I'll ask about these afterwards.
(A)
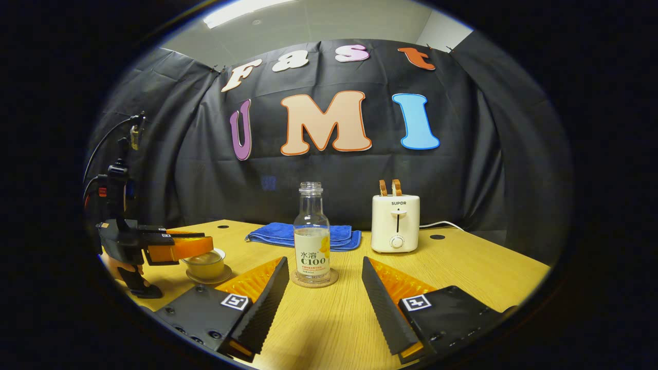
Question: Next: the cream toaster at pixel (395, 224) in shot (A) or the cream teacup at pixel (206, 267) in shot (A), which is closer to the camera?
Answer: The cream teacup.

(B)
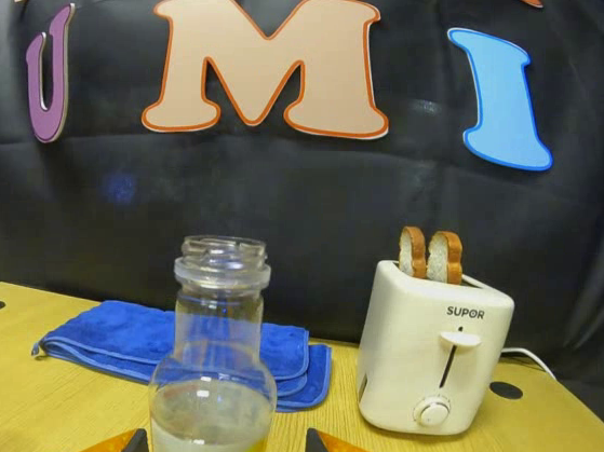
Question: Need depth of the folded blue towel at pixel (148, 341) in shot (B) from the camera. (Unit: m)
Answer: 0.384 m.

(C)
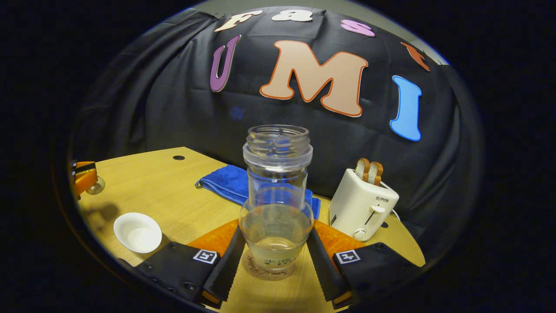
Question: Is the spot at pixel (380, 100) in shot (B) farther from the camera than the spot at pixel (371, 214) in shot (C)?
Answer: Yes.

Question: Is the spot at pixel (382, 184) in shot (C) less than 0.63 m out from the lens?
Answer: Yes.

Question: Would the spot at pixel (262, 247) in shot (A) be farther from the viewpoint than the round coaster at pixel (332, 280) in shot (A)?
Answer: Yes.

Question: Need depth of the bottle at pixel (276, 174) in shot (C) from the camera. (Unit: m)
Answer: 0.081 m.

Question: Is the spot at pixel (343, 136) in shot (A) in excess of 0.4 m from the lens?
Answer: Yes.

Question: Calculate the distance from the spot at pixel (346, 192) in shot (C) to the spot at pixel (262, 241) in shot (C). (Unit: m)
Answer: 0.279 m.

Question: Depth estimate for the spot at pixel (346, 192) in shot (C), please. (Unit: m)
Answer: 0.306 m.

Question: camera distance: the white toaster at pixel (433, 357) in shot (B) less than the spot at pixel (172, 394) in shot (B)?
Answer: No.

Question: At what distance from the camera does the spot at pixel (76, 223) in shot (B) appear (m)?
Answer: 0.560 m.

